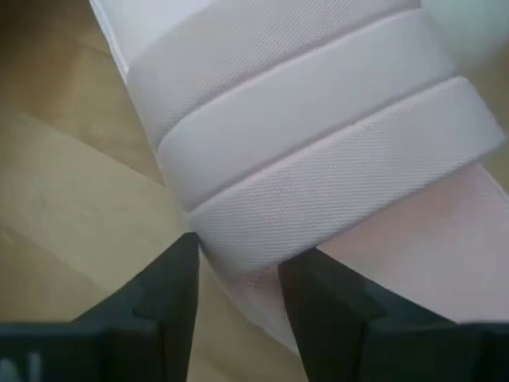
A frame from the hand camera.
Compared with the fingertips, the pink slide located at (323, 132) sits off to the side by 19 mm to the right.
